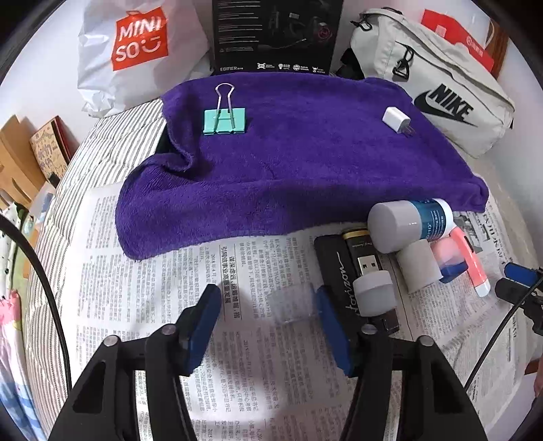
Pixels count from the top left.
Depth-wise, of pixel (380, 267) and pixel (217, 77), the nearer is pixel (380, 267).
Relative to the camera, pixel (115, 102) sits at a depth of eight inches.
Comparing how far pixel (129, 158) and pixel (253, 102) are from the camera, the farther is pixel (253, 102).
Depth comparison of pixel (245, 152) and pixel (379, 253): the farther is pixel (245, 152).
